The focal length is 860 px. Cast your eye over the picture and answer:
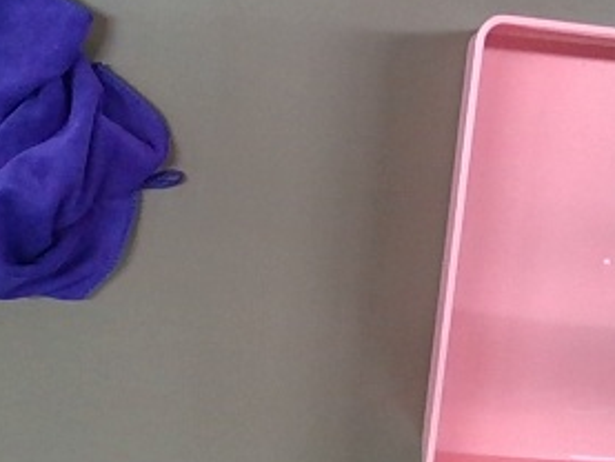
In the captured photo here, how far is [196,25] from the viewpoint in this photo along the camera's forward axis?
1.843 feet

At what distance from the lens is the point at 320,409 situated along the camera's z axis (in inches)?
24.47

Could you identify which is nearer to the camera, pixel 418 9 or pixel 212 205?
pixel 418 9

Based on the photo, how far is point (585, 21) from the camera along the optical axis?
1.781ft

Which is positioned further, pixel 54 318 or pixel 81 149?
pixel 54 318

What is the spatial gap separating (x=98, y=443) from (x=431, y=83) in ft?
1.14

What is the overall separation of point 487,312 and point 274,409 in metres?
0.17

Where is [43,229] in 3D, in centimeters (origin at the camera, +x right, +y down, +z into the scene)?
(-16.5, -0.2, 55.6)

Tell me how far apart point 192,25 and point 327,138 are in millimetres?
115

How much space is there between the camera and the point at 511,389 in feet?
1.99

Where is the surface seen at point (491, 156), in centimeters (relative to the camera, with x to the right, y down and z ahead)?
(12.4, -5.0, 56.6)

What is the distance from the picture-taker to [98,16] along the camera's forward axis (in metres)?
0.56

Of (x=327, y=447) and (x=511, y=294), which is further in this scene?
(x=327, y=447)

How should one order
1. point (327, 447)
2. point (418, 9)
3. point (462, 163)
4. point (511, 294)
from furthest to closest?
point (327, 447) > point (511, 294) > point (418, 9) > point (462, 163)

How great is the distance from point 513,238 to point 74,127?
0.971 ft

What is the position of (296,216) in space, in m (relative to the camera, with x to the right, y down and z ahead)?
(-0.007, -0.010, 0.588)

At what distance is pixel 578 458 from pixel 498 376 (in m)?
0.09

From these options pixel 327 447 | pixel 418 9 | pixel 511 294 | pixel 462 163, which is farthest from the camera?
pixel 327 447

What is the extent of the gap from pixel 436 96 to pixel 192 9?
0.553 ft

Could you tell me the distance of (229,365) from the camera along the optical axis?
617 mm

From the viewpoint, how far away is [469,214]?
0.58 metres

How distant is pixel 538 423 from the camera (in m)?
0.61

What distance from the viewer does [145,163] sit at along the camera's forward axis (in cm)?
57.4
